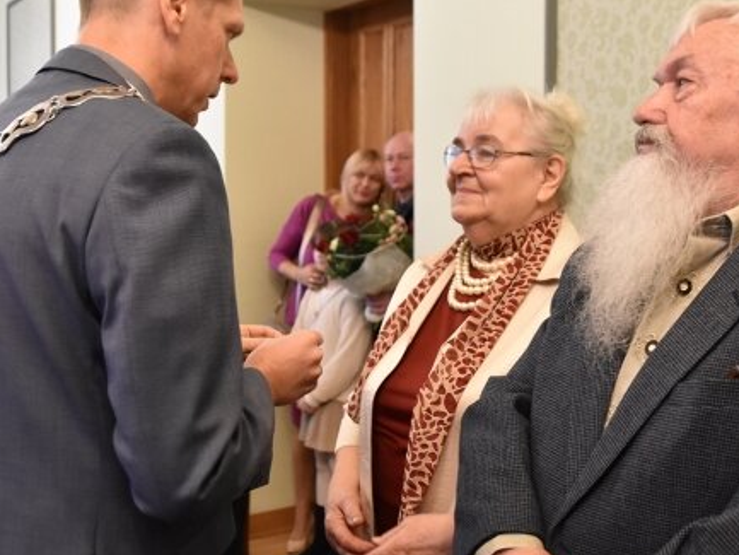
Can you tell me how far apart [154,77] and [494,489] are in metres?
0.73

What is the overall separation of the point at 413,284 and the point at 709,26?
38.0 inches

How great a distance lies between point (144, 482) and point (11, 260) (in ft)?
1.00

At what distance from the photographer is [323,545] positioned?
3.99 m

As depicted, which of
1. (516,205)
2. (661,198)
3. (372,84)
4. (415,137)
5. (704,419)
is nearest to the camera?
(704,419)

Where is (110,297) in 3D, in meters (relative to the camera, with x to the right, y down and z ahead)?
(-0.29, 0.02, 1.11)

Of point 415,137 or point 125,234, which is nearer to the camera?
point 125,234

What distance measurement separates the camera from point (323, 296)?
3773mm

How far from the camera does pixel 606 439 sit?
3.57 feet

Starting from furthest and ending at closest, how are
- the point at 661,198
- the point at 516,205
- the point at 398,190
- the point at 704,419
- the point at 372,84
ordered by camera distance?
1. the point at 372,84
2. the point at 398,190
3. the point at 516,205
4. the point at 661,198
5. the point at 704,419

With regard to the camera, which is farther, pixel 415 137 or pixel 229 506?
pixel 415 137

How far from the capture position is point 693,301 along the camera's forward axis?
110 centimetres

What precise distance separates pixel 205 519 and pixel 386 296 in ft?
7.25

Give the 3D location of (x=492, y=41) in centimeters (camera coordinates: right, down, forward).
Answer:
(37, -70, 282)

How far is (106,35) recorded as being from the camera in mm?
1349

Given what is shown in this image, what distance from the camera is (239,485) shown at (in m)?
1.18

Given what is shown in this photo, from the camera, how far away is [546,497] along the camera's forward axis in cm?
118

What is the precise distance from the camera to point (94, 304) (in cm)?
116

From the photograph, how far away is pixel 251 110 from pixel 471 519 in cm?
330

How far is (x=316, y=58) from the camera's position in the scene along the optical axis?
4.45 meters

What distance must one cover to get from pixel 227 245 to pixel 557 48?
1.68 metres

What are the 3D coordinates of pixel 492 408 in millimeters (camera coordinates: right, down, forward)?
(171, 182, 1297)
